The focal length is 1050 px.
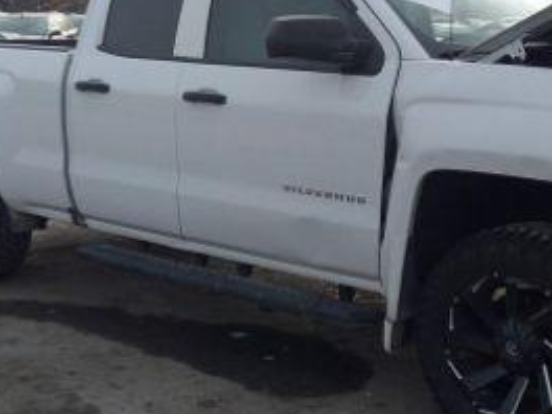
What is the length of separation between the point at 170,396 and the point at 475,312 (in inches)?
60.9

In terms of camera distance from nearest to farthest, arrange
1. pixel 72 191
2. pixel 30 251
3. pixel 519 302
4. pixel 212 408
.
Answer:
pixel 519 302, pixel 212 408, pixel 72 191, pixel 30 251

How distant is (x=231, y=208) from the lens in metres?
4.81

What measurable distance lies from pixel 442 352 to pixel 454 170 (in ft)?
2.38

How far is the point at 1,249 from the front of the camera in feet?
20.9

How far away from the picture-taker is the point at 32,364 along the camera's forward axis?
5.24 metres

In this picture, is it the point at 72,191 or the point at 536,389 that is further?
the point at 72,191

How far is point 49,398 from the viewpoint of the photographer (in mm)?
4787

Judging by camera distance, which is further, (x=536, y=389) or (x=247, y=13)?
(x=247, y=13)

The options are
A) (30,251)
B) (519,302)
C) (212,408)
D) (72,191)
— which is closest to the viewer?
(519,302)

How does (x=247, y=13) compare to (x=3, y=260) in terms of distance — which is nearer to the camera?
(x=247, y=13)

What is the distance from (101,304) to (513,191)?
2989mm

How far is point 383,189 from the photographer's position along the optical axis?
13.7ft

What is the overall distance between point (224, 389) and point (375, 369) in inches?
30.1

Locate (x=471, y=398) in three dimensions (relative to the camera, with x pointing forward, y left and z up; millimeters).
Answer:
(4023, -758, -741)

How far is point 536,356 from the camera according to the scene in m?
3.82

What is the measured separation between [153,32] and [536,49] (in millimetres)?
1937

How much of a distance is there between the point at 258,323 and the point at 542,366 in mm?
2333

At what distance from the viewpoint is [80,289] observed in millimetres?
6603

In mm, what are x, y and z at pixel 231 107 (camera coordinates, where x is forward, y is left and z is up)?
(4721, 199, 445)

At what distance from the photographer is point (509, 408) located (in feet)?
12.9

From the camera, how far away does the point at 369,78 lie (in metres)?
4.20

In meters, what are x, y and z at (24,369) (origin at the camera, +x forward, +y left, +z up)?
(5.18, 1.22, -0.79)
